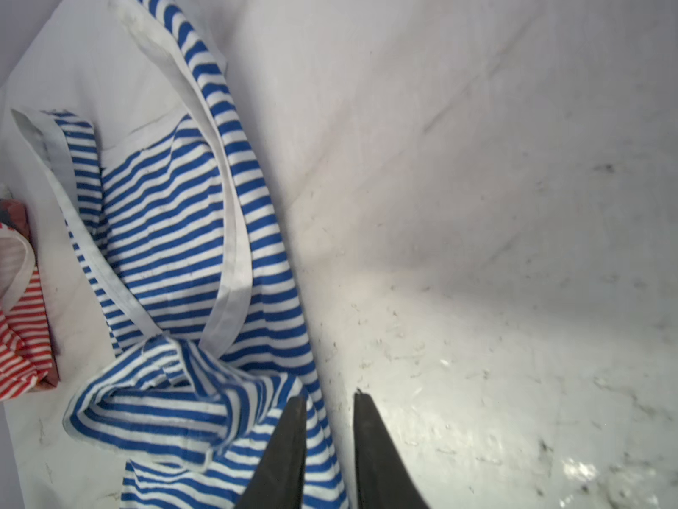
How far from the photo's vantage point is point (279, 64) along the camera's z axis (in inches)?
5.53

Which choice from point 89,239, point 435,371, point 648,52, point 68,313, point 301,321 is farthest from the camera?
point 68,313

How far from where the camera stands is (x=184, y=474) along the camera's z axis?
0.199 metres

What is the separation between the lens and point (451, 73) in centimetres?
10.8

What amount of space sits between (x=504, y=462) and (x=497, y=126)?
12.2 cm

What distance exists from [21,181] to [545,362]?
501mm

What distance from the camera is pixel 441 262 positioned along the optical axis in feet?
0.392

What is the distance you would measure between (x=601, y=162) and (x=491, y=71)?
0.149 feet

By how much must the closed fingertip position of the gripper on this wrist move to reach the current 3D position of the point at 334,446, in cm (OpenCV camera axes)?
(0.3, 4.9, 6.2)

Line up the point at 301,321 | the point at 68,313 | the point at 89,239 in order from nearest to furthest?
the point at 301,321 → the point at 89,239 → the point at 68,313

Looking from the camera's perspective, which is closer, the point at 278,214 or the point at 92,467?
the point at 278,214

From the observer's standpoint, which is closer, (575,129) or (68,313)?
(575,129)

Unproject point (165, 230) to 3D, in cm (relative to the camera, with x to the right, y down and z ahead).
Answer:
(-12.5, -1.6, 20.0)

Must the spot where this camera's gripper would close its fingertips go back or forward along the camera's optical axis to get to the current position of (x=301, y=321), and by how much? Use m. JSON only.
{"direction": "forward", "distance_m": 0.054}

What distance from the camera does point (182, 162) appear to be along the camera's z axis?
7.04 inches

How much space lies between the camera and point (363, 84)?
4.85 inches

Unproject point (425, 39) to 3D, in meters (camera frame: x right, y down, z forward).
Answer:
(0.033, -0.078, 0.110)

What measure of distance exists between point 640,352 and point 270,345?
15.1 cm

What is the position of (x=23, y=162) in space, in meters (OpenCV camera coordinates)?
(-0.354, -0.096, 0.302)

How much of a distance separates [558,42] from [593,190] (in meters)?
0.046

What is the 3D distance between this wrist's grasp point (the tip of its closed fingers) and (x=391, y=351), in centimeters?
4.9

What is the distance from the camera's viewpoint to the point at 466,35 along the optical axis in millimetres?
105

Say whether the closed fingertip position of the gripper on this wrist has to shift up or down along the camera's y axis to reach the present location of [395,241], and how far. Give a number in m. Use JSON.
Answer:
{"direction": "up", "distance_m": 0.053}

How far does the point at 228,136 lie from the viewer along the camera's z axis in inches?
5.28

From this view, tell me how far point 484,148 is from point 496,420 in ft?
0.326

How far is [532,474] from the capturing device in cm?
11.6

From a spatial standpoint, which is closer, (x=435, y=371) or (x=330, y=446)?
(x=435, y=371)
